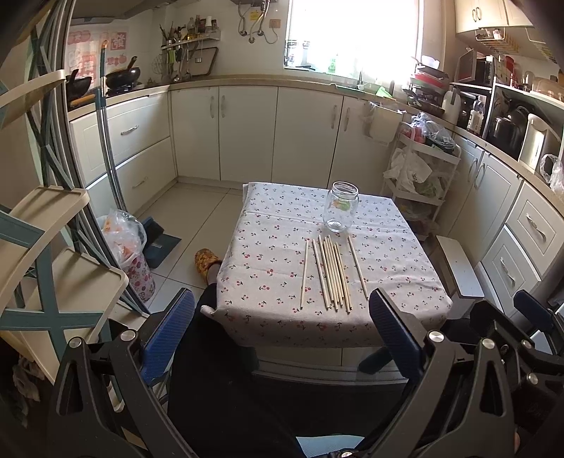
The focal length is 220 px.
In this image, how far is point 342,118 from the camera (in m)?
1.10

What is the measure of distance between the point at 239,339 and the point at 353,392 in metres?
0.52

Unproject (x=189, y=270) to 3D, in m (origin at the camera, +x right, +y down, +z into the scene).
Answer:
(-0.428, 0.196, 0.952)

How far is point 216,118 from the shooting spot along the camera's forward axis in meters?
1.22

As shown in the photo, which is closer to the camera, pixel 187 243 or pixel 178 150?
pixel 187 243

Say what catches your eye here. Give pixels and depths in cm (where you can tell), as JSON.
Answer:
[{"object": "cherry-print cloth", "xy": [267, 246], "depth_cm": 50.1}, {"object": "plastic bag", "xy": [130, 246], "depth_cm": 63.7}, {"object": "empty clear glass jar", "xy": [341, 211]}, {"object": "folding rack", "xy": [46, 225]}]

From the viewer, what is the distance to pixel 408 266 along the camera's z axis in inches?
18.74

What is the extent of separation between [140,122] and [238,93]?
2.021 feet

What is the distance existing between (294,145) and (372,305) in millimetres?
1282

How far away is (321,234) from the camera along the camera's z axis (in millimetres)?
559

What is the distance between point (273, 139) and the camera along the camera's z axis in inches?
49.57

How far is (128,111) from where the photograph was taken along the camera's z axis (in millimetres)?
840

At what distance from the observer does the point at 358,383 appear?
59.7 centimetres

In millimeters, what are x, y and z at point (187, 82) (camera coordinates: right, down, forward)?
(-597, -940, 1071)

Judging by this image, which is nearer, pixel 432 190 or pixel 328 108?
pixel 432 190

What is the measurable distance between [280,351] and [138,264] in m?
0.62

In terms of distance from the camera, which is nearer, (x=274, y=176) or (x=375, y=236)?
(x=375, y=236)

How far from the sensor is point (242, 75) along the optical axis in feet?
4.65
